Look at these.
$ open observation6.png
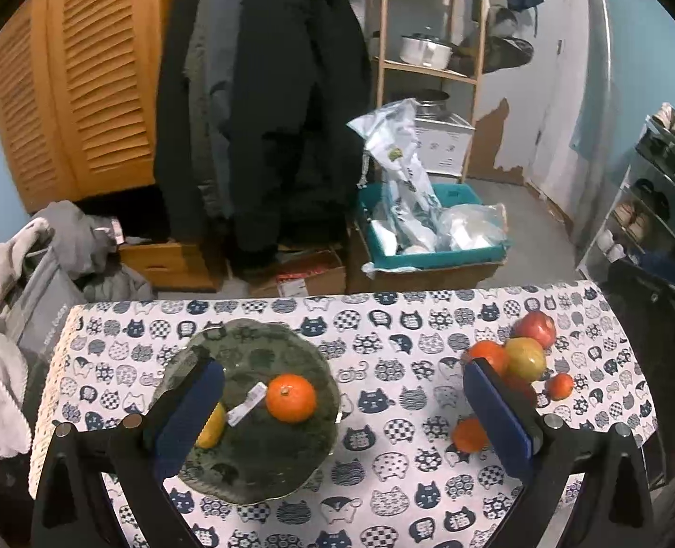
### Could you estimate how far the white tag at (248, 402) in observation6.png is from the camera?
approximately 352 mm

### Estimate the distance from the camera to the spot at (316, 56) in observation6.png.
approximately 454 mm

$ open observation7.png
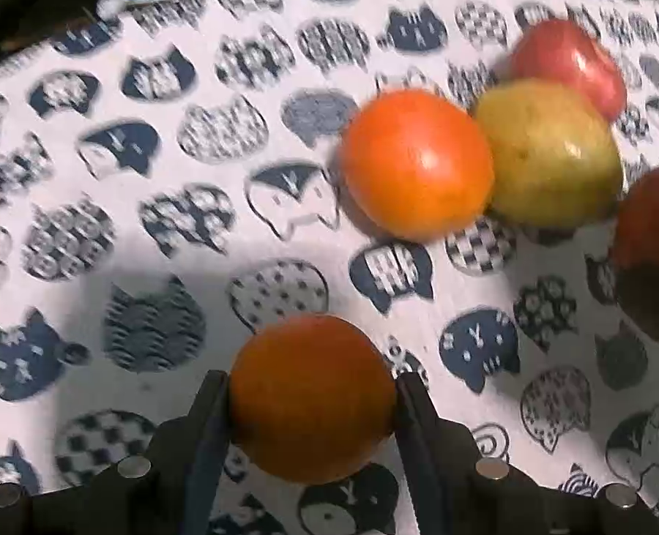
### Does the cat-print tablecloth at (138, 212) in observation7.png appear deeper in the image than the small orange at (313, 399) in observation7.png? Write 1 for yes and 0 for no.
1

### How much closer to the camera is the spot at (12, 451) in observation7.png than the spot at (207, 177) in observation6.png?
412 mm

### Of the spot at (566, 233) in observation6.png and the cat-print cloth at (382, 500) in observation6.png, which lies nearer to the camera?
the cat-print cloth at (382, 500) in observation6.png

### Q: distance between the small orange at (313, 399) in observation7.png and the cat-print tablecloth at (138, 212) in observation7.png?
approximately 116 mm

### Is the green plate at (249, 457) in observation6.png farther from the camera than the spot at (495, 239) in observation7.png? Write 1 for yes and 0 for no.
1

